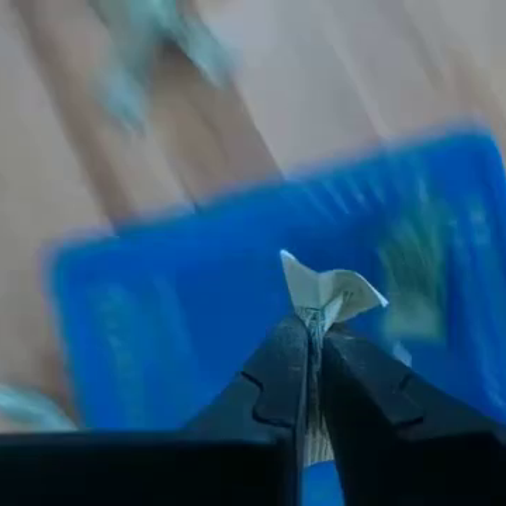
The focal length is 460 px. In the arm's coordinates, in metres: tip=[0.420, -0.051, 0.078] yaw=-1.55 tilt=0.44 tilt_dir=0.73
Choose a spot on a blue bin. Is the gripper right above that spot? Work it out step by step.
Blue bin: pixel (173, 301)
Going straight down, the gripper lands at: (357, 294)
Offset right in the image ~ -0.077 m
Offset up in the image ~ -0.004 m
Image right, in the arm's axes = (cos(yaw), sin(yaw)) = (cos(-1.55), sin(-1.55)) = (0.021, -1.000)
Image up, in the arm's axes = (-sin(yaw), cos(yaw)) = (1.000, 0.021)
Move = offset right * image right + offset up * image up = -0.077 * (0.021, -1.000) + (-0.004) * (1.000, 0.021) = (-0.006, 0.077) m
Target = tip + move = (0.420, -0.051) + (-0.006, 0.077) = (0.414, 0.026) m
Distance to move = sqrt((-0.006)**2 + 0.077**2) = 0.077 m
Lined up (within 0.02 m)? 0.077 >= 0.02, so no
